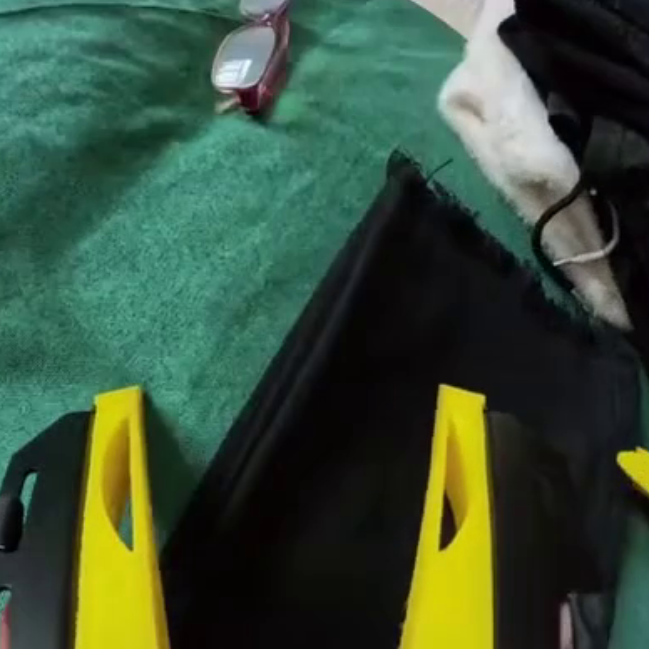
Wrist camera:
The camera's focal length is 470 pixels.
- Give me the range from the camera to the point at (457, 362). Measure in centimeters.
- 24.1 cm
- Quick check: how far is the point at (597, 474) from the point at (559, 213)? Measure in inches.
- 7.5 in
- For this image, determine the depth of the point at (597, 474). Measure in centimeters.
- 26.1 cm
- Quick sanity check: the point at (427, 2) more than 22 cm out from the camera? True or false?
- True
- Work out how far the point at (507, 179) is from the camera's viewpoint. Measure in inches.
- 13.1 in
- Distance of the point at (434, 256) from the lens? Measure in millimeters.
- 265 mm
